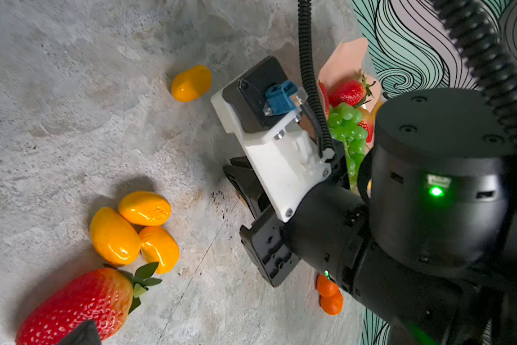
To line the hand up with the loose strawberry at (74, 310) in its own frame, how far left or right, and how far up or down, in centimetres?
Move the gripper 9.2 centimeters left and 5.5 centimeters down.
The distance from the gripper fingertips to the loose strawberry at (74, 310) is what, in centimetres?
About 12.0 centimeters from the loose strawberry at (74, 310).
